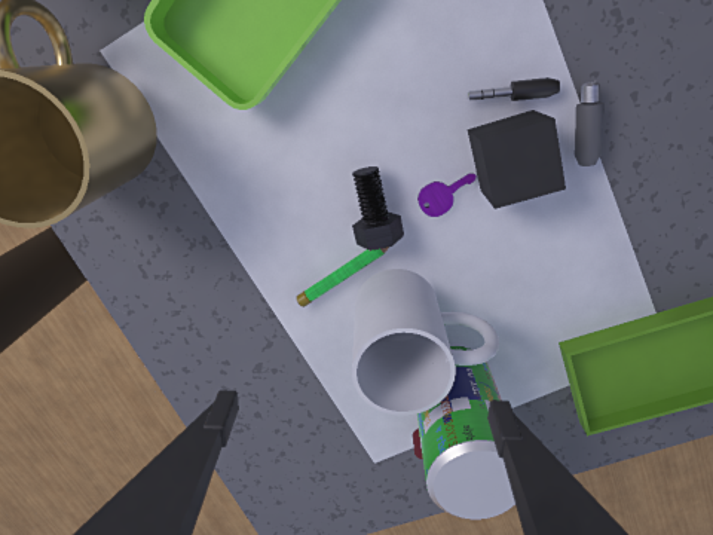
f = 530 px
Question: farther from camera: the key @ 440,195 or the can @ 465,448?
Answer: key

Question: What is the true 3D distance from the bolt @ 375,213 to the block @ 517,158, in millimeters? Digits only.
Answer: 101

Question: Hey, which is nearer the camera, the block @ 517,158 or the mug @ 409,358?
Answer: block

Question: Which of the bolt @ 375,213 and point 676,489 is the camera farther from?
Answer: point 676,489

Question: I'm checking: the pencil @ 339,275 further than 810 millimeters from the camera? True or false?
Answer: False.

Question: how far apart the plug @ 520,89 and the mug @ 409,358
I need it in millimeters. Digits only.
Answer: 208

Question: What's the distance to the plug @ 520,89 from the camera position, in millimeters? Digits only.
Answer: 350

